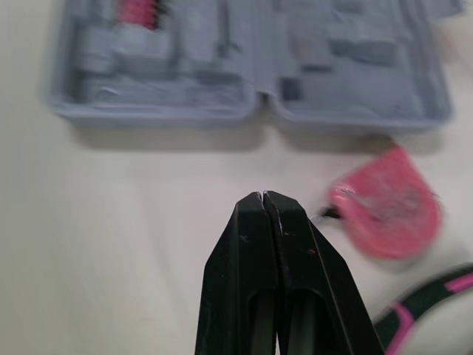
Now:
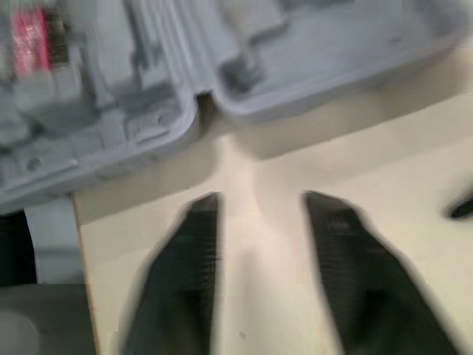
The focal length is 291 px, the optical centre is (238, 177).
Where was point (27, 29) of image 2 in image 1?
out of view
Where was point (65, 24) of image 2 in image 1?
out of view
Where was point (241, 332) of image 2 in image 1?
out of view
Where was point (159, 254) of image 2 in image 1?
on the gripper
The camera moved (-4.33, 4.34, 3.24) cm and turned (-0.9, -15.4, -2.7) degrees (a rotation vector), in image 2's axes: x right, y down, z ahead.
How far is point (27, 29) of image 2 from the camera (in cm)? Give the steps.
Match in image 1: out of view, so can't triangulate
Depth ≈ 16.2 cm
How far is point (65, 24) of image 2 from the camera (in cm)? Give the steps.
Match in image 1: out of view, so can't triangulate
Depth ≈ 16.8 cm
